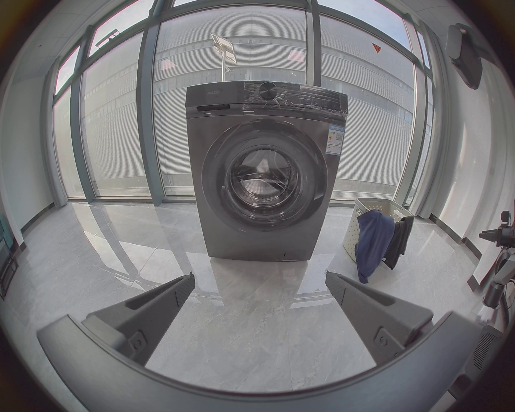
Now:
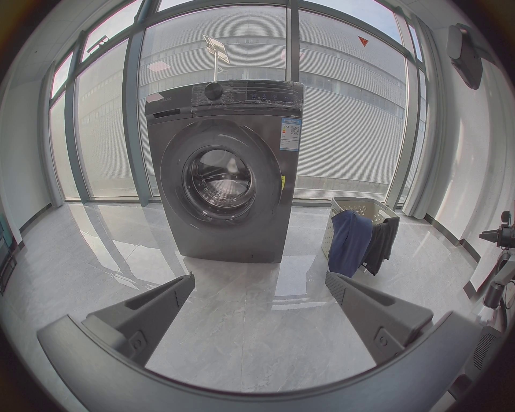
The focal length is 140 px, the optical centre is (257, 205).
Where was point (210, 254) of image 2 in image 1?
[242, 254]
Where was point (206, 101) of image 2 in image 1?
[260, 100]
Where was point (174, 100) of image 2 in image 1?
[220, 95]
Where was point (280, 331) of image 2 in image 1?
[320, 324]
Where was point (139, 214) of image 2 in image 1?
[151, 215]
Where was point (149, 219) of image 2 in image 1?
[165, 220]
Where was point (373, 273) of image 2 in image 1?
[391, 268]
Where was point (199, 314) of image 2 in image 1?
[239, 316]
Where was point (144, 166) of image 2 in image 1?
[158, 164]
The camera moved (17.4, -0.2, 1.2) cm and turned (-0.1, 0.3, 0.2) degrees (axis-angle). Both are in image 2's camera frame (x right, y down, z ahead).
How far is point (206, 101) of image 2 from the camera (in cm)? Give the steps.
Match in image 1: (260, 100)
Lens distortion: too large to triangulate
Depth by eye ≈ 38.1 cm
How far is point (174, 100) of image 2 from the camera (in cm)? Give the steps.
Match in image 1: (220, 95)
Lens distortion: too large to triangulate
Depth by eye ≈ 37.3 cm
